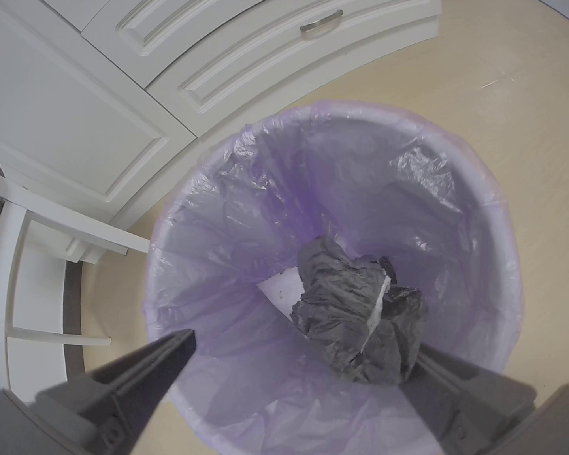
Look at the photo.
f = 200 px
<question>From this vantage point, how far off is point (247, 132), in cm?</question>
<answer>14.5 cm</answer>
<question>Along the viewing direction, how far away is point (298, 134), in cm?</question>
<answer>14.0 cm</answer>
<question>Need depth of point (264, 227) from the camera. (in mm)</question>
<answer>194 mm</answer>
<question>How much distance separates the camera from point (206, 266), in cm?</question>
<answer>17.0 cm</answer>
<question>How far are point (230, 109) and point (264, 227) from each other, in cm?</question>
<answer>40.6 cm</answer>
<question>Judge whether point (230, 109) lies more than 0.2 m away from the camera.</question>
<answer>yep</answer>
